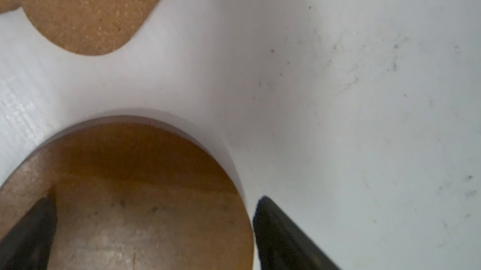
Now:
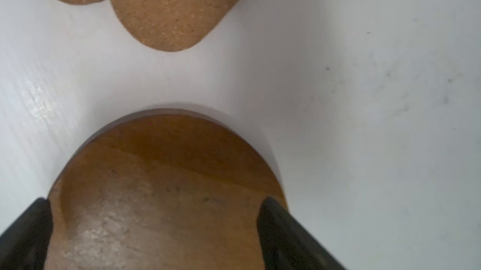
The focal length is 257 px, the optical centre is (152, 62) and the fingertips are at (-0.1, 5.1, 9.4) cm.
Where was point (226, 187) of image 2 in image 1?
[175, 193]
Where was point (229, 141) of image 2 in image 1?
[172, 144]
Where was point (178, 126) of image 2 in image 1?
[115, 136]
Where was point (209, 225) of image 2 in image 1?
[162, 235]
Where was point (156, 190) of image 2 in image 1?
[99, 208]
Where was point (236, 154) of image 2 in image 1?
[182, 156]
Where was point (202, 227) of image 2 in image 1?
[155, 239]
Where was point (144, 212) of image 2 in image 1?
[88, 233]
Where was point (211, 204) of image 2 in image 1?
[161, 214]
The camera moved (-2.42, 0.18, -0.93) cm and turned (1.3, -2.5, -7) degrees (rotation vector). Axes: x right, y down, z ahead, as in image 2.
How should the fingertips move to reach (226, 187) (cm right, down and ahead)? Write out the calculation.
Match in image 1: (175, 193)
Lens distortion: small
With the camera's turn undone = (175, 193) rotated by (-1.3, 2.5, 7) degrees = (170, 203)
Parallax in x = 170 - 226 = -56 px
Pixels from centre = 170 - 152 = 18 px
Depth = (focal length * move right - pixels from centre * move ahead) / parallax = (257 * (-2.42) - 18 * (-0.93)) / (-56) = (-621.94 - (-16.74)) / (-56) = -605.2 / (-56) = 10.8 cm
Right of the camera ~ 3.1 cm
Down from the camera ~ 4.9 cm
From the fingertips = (right, down, depth) - fingertips = (3.1, 4.9, 10.8) - (-0.1, 5.1, 9.4) = (3.2, -0.2, 1.4) cm
If I closed now, would that point be between the fingertips? maybe
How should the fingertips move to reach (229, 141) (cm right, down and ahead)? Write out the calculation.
Match in image 1: (172, 144)
Lens distortion: small
With the camera's turn undone = (172, 144) rotated by (-1.3, 2.5, 7) degrees = (173, 153)
Parallax in x = 173 - 229 = -56 px
Pixels from centre = 173 - 152 = 21 px
Depth = (focal length * move right - pixels from centre * move ahead) / parallax = (257 * (-2.42) - 21 * (-0.93)) / (-56) = (-621.94 - (-19.53)) / (-56) = -602.41 / (-56) = 10.8 cm
Right of the camera ~ 3.2 cm
Down from the camera ~ 3.1 cm
From the fingertips = (right, down, depth) - fingertips = (3.2, 3.1, 10.8) - (-0.1, 5.1, 9.4) = (3.3, -2.0, 1.4) cm
If I closed now, would that point be between the fingertips? no
